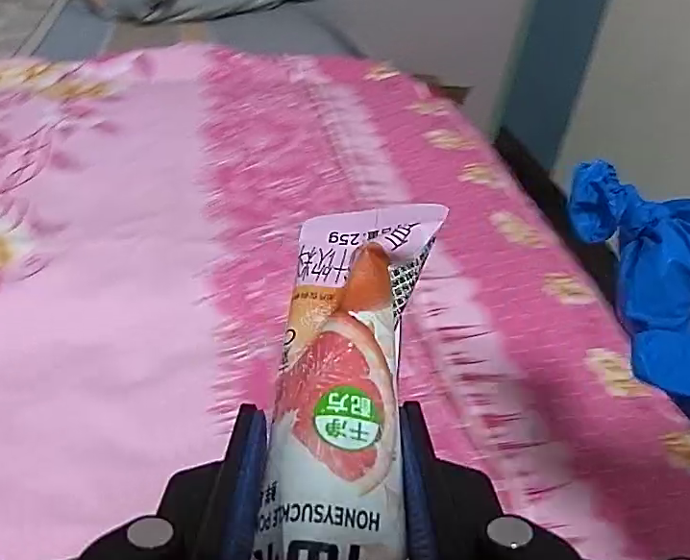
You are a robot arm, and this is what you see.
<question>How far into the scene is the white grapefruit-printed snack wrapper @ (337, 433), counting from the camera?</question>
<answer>0.104 meters</answer>
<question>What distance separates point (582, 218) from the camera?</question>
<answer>0.203 meters</answer>
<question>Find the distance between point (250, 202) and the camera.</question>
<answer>0.459 meters</answer>
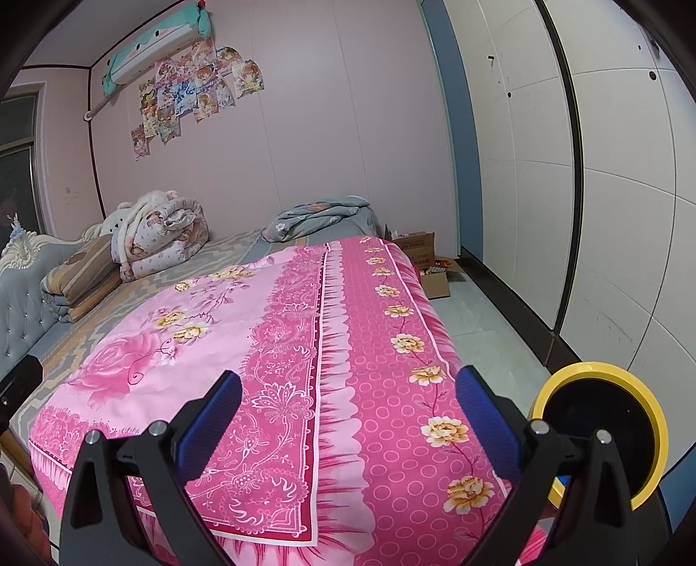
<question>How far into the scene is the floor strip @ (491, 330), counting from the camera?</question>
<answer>1.227 meters</answer>
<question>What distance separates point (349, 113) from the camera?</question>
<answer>1.430 meters</answer>
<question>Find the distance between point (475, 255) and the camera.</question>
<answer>1.580 meters</answer>
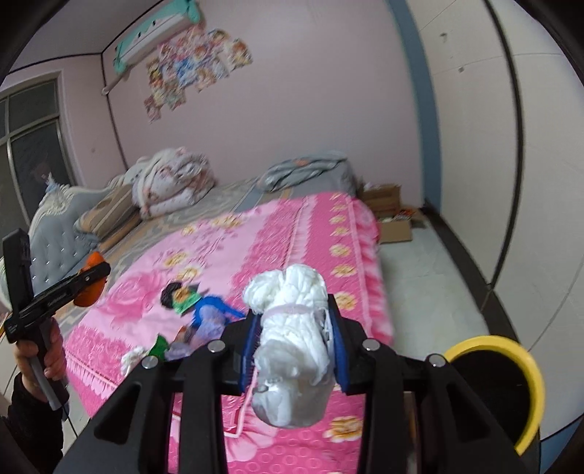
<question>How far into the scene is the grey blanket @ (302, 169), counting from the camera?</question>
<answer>1.338 meters</answer>
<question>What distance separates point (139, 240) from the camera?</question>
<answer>1.285 meters</answer>
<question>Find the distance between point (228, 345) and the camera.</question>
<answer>0.078 meters</answer>
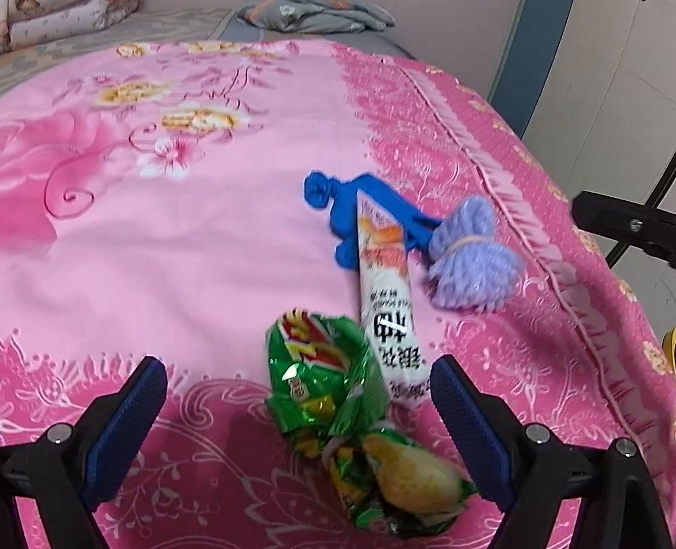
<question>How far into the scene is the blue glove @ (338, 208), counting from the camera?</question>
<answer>0.252 meters</answer>
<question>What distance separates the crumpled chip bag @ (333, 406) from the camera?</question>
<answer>0.122 meters</answer>
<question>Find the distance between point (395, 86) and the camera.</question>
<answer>0.515 meters</answer>
